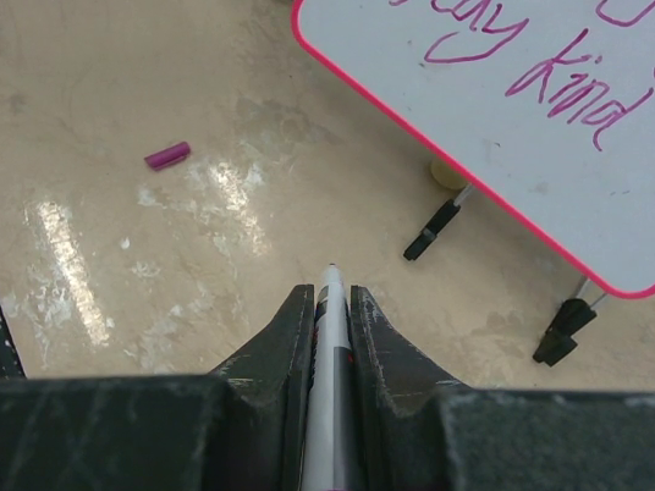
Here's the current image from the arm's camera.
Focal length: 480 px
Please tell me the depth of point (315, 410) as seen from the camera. About 0.091 m
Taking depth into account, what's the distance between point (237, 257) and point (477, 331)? About 0.229 m
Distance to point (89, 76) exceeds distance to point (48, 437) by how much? About 0.449 m
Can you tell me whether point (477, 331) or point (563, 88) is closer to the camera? Point (563, 88)
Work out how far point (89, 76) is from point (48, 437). About 0.532 m
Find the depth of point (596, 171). About 0.322 m
